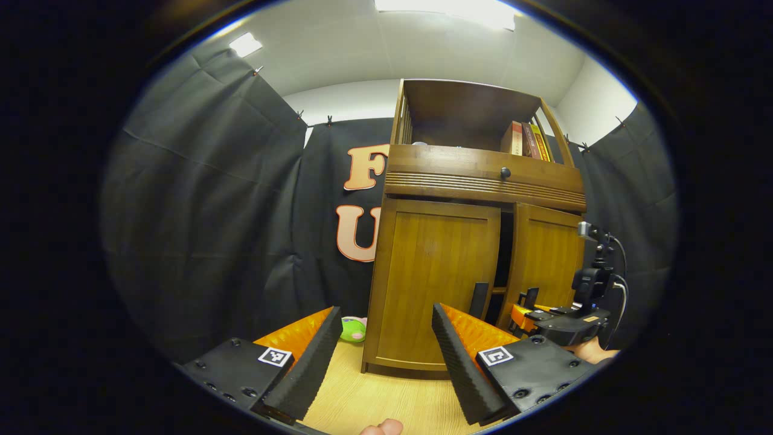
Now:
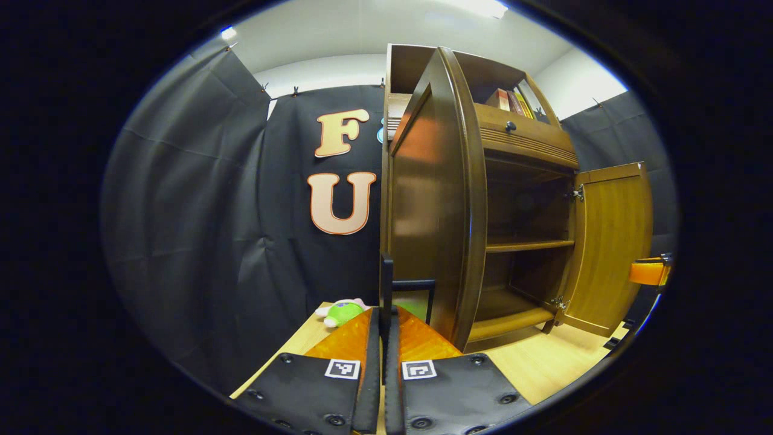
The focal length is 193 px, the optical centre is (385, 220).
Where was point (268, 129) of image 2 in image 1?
[304, 158]
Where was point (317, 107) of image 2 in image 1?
[349, 138]
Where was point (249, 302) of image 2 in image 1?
[271, 307]
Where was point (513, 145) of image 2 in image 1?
[506, 193]
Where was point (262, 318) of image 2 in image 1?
[279, 322]
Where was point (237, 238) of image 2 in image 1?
[269, 253]
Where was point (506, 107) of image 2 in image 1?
[518, 144]
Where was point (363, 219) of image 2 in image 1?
hidden
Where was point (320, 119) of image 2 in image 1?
[350, 152]
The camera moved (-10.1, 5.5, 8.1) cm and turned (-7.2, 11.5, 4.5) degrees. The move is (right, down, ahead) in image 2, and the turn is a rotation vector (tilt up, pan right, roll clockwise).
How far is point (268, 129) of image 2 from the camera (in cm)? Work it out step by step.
Same point in image 1: (304, 158)
Lens distortion: too large to triangulate
Depth by eye: about 83.6 cm
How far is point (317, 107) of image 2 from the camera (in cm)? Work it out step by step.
Same point in image 1: (349, 138)
Lens distortion: too large to triangulate
Depth by eye: about 88.7 cm
